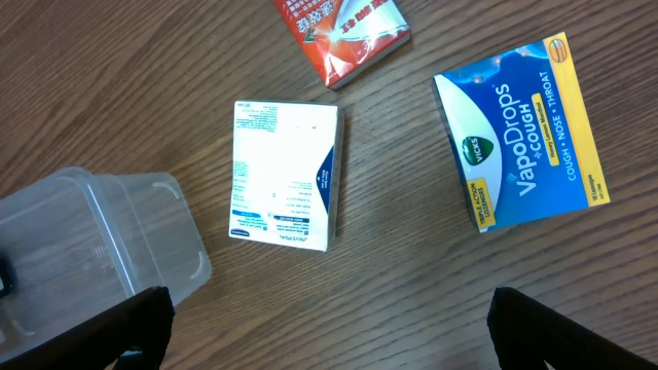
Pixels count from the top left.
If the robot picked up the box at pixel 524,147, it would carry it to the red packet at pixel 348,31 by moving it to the left in the frame.
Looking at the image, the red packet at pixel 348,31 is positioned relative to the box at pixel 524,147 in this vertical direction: up.
